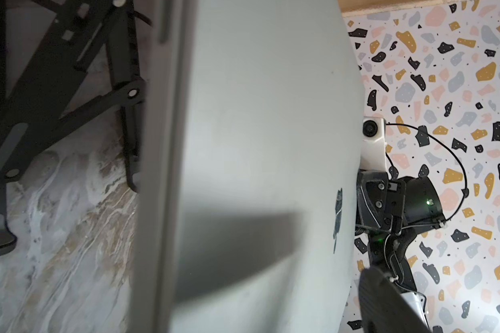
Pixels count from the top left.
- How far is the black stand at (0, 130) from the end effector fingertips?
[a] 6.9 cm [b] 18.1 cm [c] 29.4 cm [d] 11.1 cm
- [b]
